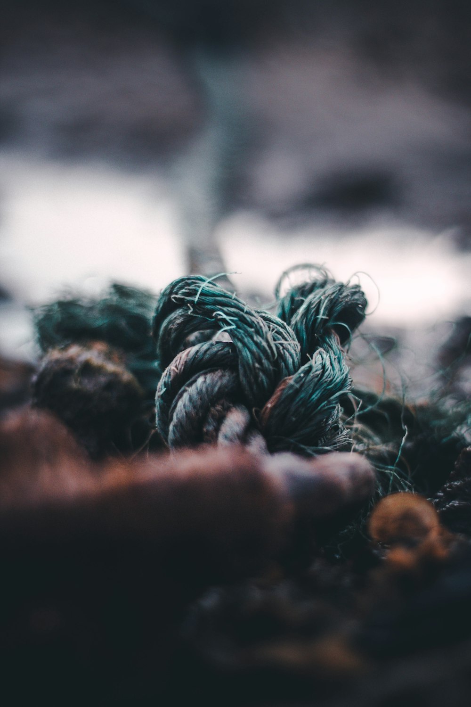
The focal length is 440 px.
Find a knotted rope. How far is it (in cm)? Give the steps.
Position in the image: (256, 365)
Edge pixels: (161, 378), (343, 355)
Size in the image = √((343 - 161)² + (378 - 355)²) = 183 px
True size ≈ 7.5 cm
Distance from the camera = focal length × true size / size in the image = 440 × 7.5 / 183 = 18.0 cm
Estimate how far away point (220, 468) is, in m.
0.126
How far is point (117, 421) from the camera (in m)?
0.232
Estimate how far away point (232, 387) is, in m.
0.175
